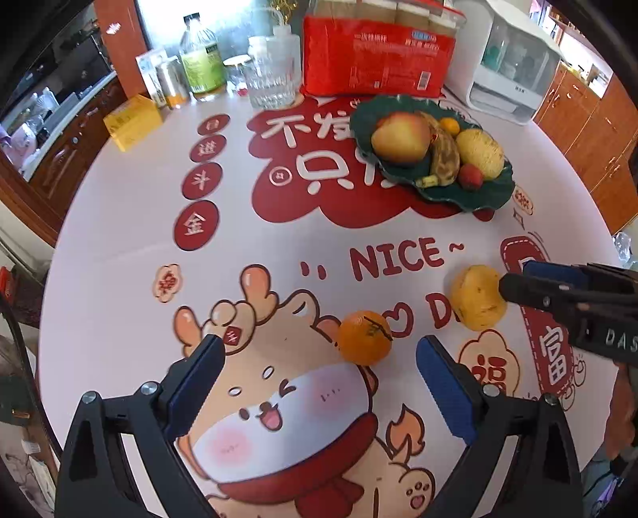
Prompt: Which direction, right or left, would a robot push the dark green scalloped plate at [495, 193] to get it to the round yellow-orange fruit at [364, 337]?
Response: Left

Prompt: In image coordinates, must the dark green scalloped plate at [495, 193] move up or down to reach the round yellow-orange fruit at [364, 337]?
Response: Down

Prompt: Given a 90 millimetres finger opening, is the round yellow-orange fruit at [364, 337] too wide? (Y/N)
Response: N

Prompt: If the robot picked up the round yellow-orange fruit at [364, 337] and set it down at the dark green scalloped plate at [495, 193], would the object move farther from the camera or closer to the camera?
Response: Farther

